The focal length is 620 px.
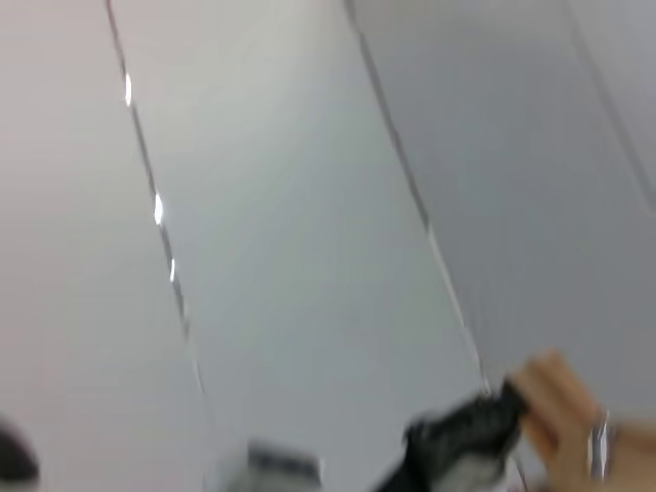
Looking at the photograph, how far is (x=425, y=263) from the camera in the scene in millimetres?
955

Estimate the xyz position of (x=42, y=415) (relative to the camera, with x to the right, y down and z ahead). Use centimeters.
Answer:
(-36.1, 20.8, 77.4)

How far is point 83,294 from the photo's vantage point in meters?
0.832

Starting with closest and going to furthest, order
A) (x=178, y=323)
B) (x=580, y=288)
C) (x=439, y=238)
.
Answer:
(x=580, y=288), (x=178, y=323), (x=439, y=238)

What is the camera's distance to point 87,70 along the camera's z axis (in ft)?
3.084

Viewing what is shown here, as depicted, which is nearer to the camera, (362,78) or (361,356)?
(361,356)

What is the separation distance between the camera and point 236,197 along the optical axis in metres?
0.928

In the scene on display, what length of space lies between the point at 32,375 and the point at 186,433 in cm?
20.4

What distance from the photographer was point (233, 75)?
0.999 metres

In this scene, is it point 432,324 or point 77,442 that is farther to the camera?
point 432,324

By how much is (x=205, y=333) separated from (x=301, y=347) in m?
0.134

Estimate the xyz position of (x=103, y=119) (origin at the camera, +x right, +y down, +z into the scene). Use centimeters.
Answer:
(-34.1, -18.9, 92.1)

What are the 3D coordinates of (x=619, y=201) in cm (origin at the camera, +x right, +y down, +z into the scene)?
(30.6, -4.9, 67.3)

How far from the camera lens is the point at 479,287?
2.942 feet

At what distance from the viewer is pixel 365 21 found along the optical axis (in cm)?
105.5

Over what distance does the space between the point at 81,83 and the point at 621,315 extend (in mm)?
799

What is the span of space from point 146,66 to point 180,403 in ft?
1.692

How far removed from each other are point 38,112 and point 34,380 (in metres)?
0.382

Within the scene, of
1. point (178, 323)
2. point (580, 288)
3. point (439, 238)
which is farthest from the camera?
point (439, 238)

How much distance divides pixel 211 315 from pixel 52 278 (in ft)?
0.696

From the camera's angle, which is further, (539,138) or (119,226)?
(119,226)

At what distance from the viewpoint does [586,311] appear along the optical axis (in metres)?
0.734

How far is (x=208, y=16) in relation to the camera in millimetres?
1024
